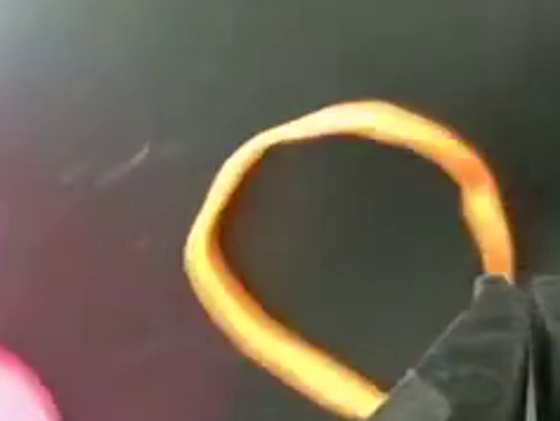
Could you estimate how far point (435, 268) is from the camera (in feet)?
0.457

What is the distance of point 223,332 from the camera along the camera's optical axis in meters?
0.160

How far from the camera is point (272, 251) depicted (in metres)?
0.151

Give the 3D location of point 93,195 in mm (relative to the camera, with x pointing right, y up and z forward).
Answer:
(-35, 3, 163)

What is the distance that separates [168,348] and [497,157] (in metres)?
0.079

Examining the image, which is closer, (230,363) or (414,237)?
(414,237)

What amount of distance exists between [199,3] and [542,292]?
8.3 centimetres

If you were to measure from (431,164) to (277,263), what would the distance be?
36mm

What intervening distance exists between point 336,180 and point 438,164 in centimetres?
1.9

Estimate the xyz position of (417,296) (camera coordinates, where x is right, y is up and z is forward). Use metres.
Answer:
(0.026, -0.016, 0.142)

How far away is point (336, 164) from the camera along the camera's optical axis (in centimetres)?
14.2

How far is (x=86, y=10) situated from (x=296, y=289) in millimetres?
66

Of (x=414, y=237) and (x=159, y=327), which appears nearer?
(x=414, y=237)

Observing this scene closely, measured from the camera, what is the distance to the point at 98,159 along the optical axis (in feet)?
0.527

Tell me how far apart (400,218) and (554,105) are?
0.035 metres

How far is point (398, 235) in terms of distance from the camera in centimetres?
14.0

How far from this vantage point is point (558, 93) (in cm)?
12.3

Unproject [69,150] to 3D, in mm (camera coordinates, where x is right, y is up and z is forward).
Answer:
(-40, 12, 162)

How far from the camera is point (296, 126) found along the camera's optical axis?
0.467ft

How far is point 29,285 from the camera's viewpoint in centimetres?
17.5
